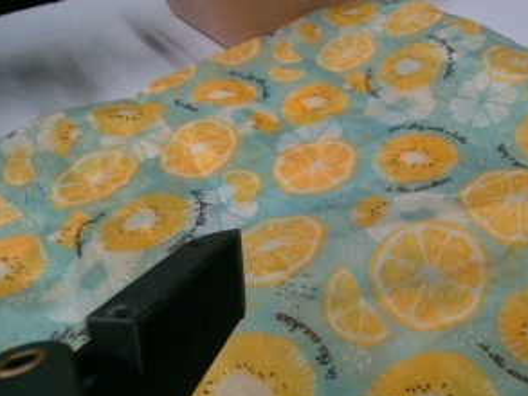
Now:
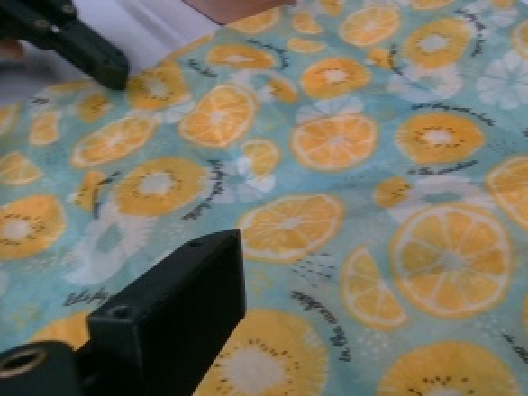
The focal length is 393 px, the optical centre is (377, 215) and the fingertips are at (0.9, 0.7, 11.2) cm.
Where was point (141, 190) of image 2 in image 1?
[126, 227]
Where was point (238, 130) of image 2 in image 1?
[220, 161]
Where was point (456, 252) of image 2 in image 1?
[433, 267]
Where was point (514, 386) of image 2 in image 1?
[490, 389]
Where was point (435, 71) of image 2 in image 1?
[409, 92]
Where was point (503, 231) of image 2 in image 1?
[477, 244]
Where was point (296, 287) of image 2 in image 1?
[280, 309]
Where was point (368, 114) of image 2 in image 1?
[346, 139]
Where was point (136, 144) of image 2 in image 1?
[119, 183]
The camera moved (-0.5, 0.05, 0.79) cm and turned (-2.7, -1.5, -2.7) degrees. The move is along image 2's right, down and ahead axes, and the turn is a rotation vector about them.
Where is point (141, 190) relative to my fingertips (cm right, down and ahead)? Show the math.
In image 1: (126, 227)
Lens distortion: small
With the camera's turn undone = (126, 227) rotated by (2.7, 1.5, 2.7) degrees = (140, 197)
Shift in y = 197 - 190 = 7 px, too small to triangulate
Depth by eye: about 20.9 cm
Right of the camera: about -12.7 cm
Down from the camera: about -1.3 cm
From the fingertips = (right, down, depth) - fingertips = (-12.7, -1.3, 20.9) - (0.9, 0.7, 11.2) = (-13.6, -2.0, 9.7) cm
If I closed now, would that point be between the fingertips? no
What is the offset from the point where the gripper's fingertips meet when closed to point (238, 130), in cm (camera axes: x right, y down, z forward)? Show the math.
In image 1: (220, 161)
Lens distortion: small
With the camera's turn undone = (220, 161) rotated by (2.7, 1.5, 2.7) degrees = (234, 136)
Shift in y = 136 - 130 = 6 px, too small to triangulate
Depth by eye: about 23.6 cm
Right of the camera = (x - centre x) * depth / focal length = (238 - 377) * 23.6 / 393 = -8.3 cm
Down from the camera = (y - centre y) * depth / focal length = (130 - 215) * 23.6 / 393 = -5.1 cm
From the fingertips = (right, down, depth) - fingertips = (-8.3, -5.1, 23.6) - (0.9, 0.7, 11.2) = (-9.2, -5.8, 12.4) cm
If I closed now, would that point be between the fingertips? no
